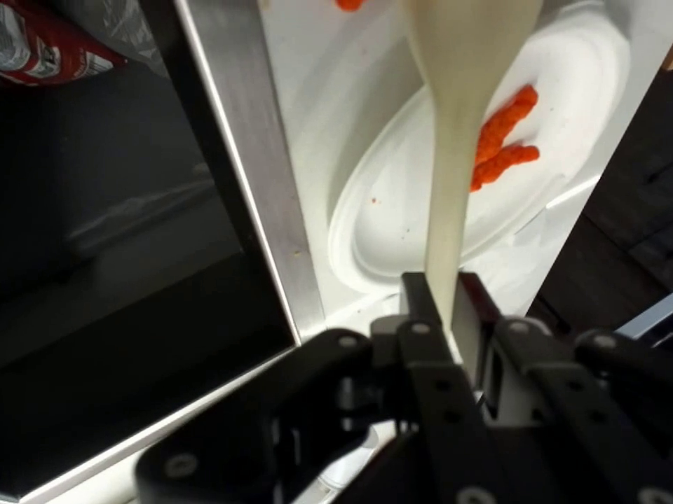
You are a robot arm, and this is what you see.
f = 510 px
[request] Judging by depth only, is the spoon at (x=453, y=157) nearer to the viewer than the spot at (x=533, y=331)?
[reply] Nope
